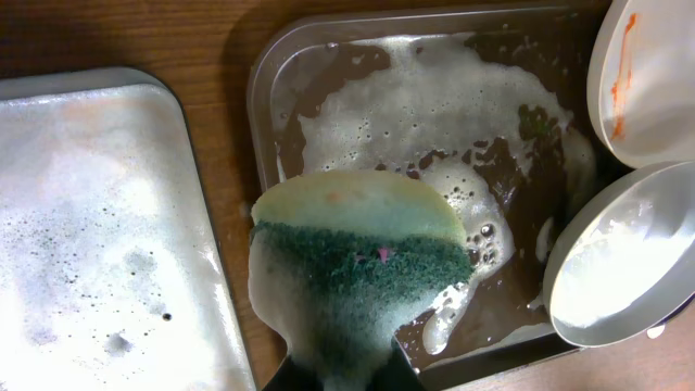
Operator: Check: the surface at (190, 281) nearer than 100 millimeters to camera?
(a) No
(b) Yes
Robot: a
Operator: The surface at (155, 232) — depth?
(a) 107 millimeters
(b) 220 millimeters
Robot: b
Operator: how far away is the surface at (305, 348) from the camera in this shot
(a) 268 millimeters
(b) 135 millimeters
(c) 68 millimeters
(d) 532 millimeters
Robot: c
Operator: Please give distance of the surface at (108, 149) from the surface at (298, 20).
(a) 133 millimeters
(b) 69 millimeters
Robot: a
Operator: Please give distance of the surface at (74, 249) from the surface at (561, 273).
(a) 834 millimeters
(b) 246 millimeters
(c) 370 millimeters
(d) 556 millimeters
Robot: c
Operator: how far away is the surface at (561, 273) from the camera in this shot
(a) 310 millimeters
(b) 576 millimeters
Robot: a
